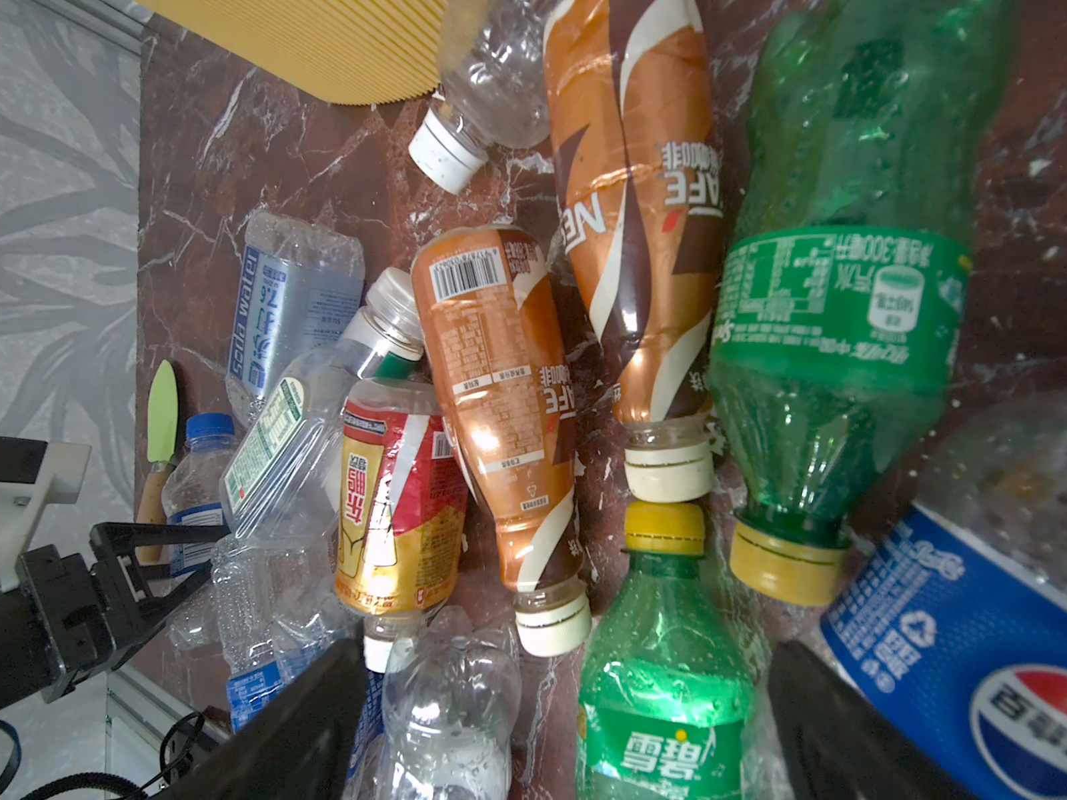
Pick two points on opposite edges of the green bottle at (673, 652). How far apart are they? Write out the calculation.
Physical size ~ 5.1 cm
Endpoints: (588, 650), (740, 655)
Apparent size = sqrt((740 - 588)**2 + (655 - 650)**2) = 152 px
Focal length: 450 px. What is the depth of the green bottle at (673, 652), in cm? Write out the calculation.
Distance = focal length * physical size / apparent size = 450 * 5.1 / 152 = 15.1 cm
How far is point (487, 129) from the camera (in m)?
0.198
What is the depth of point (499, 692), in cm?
19.6
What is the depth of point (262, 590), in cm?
25.9
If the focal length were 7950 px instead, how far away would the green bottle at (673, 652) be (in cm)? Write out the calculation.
Distance = focal length * physical size / apparent size = 7950 * 5.1 / 152 = 266.7 cm
